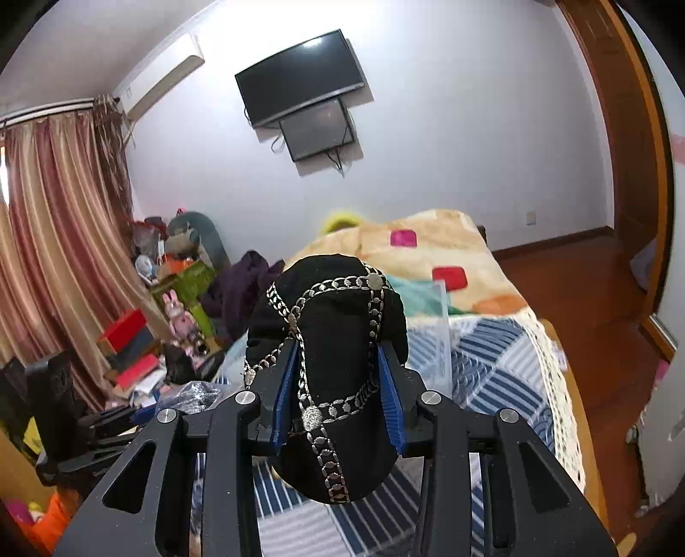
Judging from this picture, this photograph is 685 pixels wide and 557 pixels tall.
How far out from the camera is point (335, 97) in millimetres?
1230

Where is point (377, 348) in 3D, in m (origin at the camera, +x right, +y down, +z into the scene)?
(0.018, 0.027, 0.110)

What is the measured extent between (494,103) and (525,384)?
5.487 feet

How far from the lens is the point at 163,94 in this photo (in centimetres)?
133.9

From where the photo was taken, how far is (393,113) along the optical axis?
1.269 m

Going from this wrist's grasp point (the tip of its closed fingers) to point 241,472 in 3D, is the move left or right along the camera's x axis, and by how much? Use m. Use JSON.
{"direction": "left", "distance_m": 0.023}

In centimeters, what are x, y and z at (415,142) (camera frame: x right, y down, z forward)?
(47.1, -83.0, 132.9)

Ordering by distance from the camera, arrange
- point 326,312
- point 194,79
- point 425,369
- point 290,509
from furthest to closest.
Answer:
point 194,79, point 425,369, point 290,509, point 326,312

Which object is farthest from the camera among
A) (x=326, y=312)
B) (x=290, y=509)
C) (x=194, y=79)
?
(x=194, y=79)

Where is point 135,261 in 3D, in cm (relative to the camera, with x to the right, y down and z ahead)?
(-158.2, -19.0, 166.7)

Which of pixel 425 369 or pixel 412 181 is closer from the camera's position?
pixel 425 369

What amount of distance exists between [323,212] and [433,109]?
3.117 ft

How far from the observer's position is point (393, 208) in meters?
1.553

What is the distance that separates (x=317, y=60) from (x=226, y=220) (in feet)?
4.095

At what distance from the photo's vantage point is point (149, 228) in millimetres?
1676

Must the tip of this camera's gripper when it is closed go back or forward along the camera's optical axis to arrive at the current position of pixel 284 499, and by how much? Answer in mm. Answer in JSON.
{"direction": "forward", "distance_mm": 59}

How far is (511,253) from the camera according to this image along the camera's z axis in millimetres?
1512

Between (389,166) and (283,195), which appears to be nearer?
(389,166)

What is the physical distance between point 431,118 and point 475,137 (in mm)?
295

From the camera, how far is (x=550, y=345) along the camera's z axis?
0.781 ft

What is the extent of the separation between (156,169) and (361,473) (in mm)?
2364

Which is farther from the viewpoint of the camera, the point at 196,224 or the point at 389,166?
the point at 196,224

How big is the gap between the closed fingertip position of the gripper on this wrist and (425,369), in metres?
0.200

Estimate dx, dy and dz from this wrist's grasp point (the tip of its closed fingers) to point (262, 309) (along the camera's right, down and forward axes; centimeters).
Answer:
(-3.8, -2.4, 0.1)

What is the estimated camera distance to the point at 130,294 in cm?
147.1

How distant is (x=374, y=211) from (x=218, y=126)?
1219mm

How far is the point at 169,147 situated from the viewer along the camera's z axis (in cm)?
154.8
